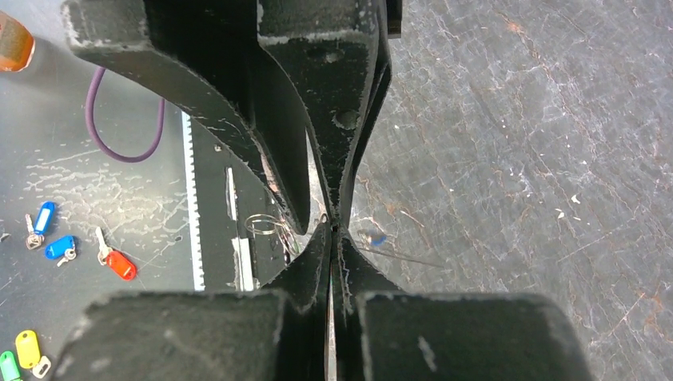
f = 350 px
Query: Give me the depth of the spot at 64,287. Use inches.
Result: The camera is 19 in from the spot at 64,287.
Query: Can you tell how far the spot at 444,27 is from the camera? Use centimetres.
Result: 46 cm, roughly.
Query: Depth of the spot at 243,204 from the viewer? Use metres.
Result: Its depth is about 0.45 m.
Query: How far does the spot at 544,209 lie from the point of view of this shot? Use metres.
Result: I'd say 0.41 m.
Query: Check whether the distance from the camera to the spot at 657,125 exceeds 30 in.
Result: Nope.
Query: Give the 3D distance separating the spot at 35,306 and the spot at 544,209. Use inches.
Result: roughly 27 in
